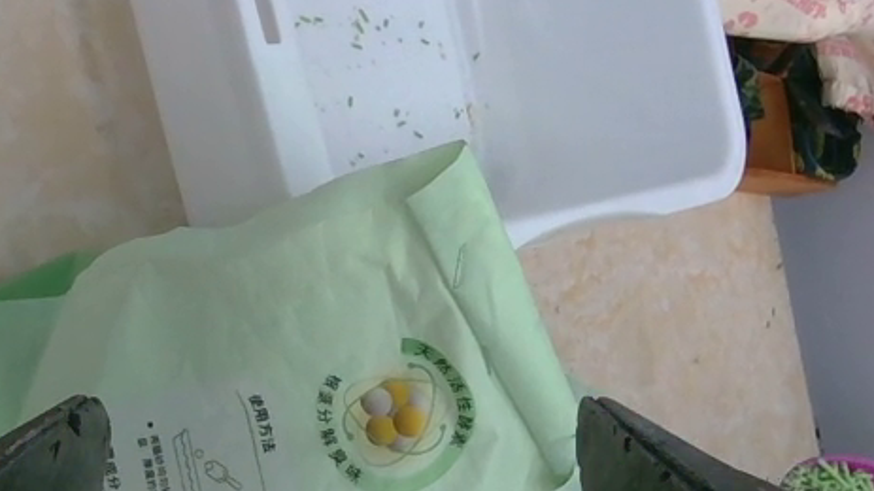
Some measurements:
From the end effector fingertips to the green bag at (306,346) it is 85 millimetres.
